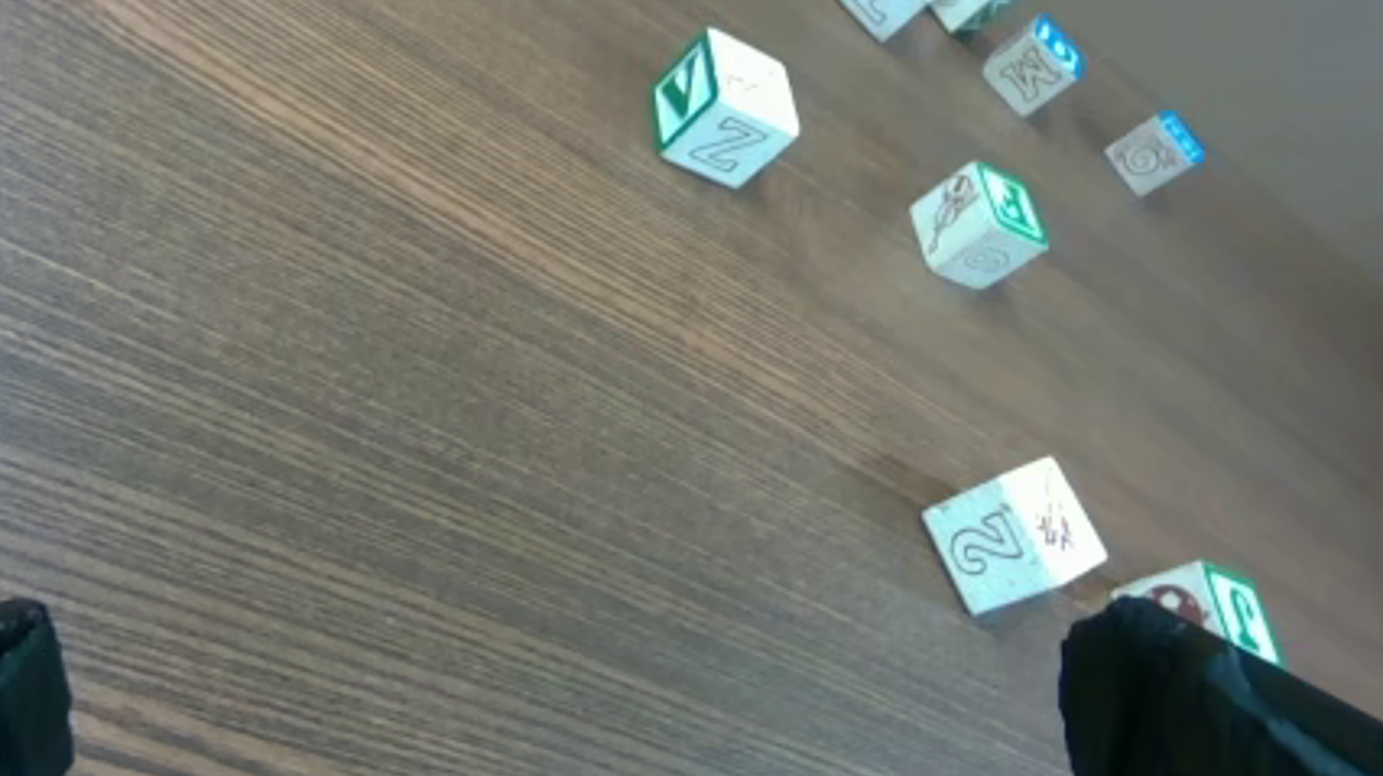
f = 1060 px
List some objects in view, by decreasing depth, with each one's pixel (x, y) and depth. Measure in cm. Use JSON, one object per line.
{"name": "white cube", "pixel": [1163, 147], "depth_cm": 52.2}
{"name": "white cube", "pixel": [1037, 63], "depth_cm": 48.4}
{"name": "white cube", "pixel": [982, 225], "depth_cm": 35.8}
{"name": "white cube", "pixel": [722, 112], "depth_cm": 29.8}
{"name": "white cube", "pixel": [1024, 534], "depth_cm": 27.2}

